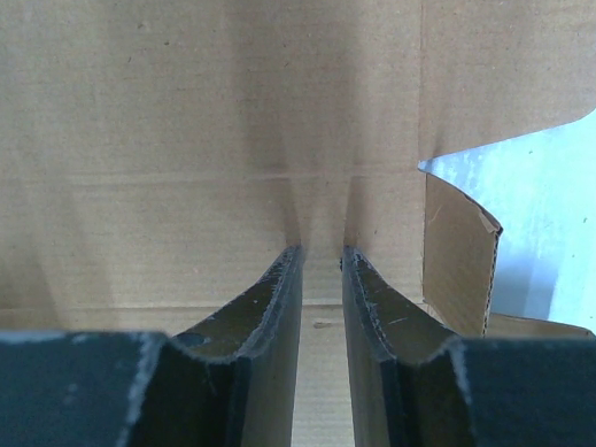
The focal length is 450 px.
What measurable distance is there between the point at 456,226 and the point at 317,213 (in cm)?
4.8

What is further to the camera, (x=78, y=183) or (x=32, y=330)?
(x=32, y=330)

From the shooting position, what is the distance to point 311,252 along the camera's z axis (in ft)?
0.548

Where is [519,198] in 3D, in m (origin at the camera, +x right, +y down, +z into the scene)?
(0.075, -0.009, 0.151)

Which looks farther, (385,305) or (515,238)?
(515,238)

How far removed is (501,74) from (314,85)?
5.9 cm

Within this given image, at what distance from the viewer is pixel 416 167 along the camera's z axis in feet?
0.495

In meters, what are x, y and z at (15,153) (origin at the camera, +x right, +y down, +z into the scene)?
(-0.102, -0.025, 0.167)

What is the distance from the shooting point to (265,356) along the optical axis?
0.070 meters

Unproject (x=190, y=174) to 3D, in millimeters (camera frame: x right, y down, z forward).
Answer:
(-38, -17, 162)

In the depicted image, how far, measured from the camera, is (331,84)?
0.145 m

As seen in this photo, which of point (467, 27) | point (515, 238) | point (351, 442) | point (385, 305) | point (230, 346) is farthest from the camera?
point (351, 442)

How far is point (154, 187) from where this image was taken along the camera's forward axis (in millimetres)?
166

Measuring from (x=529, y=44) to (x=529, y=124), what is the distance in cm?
2.5

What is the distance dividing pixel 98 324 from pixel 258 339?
0.448 feet

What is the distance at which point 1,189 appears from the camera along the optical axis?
0.570 ft

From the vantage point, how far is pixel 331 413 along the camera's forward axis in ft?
0.625

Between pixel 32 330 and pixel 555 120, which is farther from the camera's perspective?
pixel 32 330

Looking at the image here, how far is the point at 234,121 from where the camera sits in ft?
0.503

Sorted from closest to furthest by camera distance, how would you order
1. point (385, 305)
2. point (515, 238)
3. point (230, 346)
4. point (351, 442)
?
point (230, 346), point (385, 305), point (515, 238), point (351, 442)

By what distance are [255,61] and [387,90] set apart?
43 millimetres

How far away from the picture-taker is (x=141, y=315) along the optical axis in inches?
7.31

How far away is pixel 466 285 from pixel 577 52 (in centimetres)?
8.0
